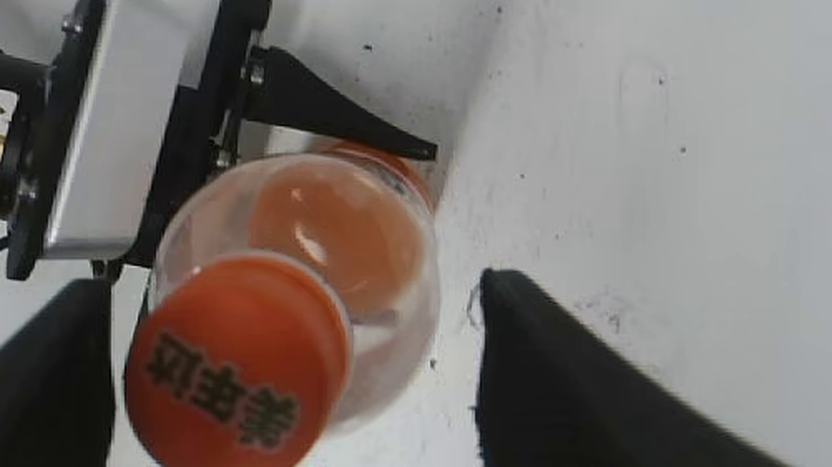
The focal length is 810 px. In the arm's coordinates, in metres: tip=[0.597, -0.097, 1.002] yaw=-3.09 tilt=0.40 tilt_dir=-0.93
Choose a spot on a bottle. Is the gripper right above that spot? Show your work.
Bottle: pixel (294, 299)
Spot straight below the gripper: (296, 342)
Error right in the picture: about -0.001 m
Error up in the picture: about 0.007 m
Picture right, in the arm's axes = (cos(yaw), sin(yaw)) = (cos(-3.09), sin(-3.09)) = (-0.999, -0.052)
Picture up, in the arm's axes = (-sin(yaw), cos(yaw)) = (0.052, -0.999)
Move = error right * picture right + error up * picture up = -0.001 * (-0.999, -0.052) + 0.007 * (0.052, -0.999) = (0.001, -0.007) m
New position = tip + move = (0.597, -0.097) + (0.001, -0.007) = (0.598, -0.104) m
Distance to move = sqrt(0.001^2 + (-0.007)^2) = 0.007 m
Lined up (within 0.02 m)? 0.007 < 0.02, so yes
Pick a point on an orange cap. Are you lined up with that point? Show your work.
Orange cap: pixel (236, 371)
Spot straight below the gripper: (296, 342)
Error right in the picture: about -0.007 m
Error up in the picture: about -0.002 m
Picture right, in the arm's axes = (cos(yaw), sin(yaw)) = (cos(-3.09), sin(-3.09)) = (-0.999, -0.052)
Picture up, in the arm's axes = (-sin(yaw), cos(yaw)) = (0.052, -0.999)
Move = error right * picture right + error up * picture up = -0.007 * (-0.999, -0.052) + (-0.002) * (0.052, -0.999) = (0.007, 0.002) m
New position = tip + move = (0.597, -0.097) + (0.007, 0.002) = (0.604, -0.095) m
Distance to move = sqrt(0.007^2 + 0.002^2) = 0.007 m
Lined up (within 0.02 m)? 0.007 < 0.02, so yes
